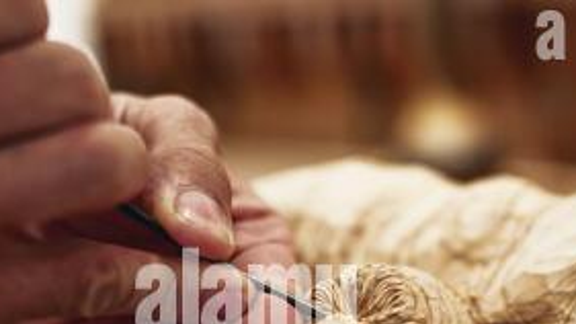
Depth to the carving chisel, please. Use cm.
Somewhere near 43.2 cm.
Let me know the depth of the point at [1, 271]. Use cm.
About 40.6 cm from the camera.
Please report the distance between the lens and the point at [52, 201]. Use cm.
Approximately 39.9 cm.
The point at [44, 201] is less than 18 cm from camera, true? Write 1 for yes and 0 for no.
0
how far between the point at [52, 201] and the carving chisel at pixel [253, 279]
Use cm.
That's roughly 6.5 cm.
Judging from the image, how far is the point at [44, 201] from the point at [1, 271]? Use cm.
Straight line: 2.3 cm.
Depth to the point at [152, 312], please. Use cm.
The depth is 43.6 cm.
